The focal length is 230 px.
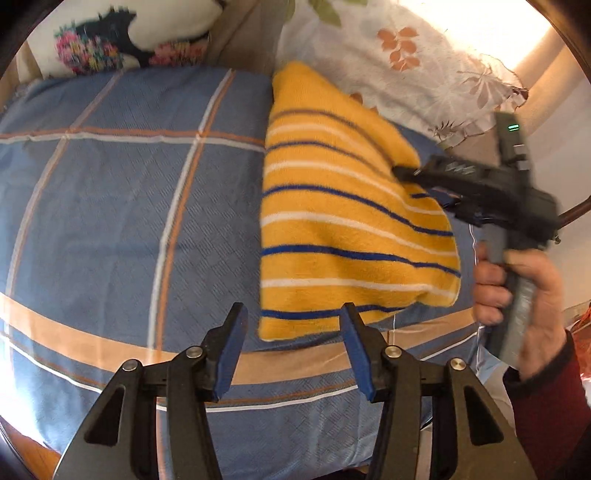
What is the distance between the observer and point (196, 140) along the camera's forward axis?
0.194 m

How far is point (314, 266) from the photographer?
0.147 metres

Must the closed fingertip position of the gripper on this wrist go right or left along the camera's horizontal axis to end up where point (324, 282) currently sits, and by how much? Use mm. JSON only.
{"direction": "right", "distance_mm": 20}

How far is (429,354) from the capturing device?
0.695 ft

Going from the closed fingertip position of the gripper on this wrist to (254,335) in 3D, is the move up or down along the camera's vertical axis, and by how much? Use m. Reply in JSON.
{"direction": "down", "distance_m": 0.030}

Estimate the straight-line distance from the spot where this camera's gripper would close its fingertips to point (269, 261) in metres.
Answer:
0.037

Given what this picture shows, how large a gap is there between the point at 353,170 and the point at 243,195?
0.096 metres

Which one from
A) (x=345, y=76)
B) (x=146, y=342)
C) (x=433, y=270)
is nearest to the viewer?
(x=146, y=342)

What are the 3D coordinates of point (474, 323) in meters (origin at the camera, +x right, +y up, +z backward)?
(0.274, -0.114, -0.251)

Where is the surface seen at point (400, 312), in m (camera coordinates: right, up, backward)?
(0.113, -0.068, -0.215)

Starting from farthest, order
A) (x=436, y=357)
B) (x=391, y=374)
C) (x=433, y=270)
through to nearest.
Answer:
(x=436, y=357)
(x=433, y=270)
(x=391, y=374)

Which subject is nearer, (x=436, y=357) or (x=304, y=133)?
(x=304, y=133)

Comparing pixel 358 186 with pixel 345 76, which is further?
pixel 345 76

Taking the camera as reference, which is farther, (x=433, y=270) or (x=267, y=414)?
(x=433, y=270)

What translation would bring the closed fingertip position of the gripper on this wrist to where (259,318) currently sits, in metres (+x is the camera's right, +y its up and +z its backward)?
(-0.026, -0.018, -0.034)

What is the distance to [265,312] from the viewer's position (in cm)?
14.7

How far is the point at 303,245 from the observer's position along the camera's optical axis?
0.147m

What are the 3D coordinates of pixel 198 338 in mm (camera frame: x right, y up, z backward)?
(-69, -64, -143)

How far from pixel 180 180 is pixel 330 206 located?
0.132 meters

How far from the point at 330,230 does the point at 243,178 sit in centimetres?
10.1

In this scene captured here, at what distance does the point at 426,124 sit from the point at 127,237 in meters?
0.510

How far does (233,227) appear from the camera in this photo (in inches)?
7.16

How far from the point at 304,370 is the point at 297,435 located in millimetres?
58

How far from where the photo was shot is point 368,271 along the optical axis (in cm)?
15.4

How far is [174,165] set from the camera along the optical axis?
7.04 inches

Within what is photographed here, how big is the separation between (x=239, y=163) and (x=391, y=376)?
20.5 centimetres

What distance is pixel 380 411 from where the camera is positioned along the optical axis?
16.7 cm
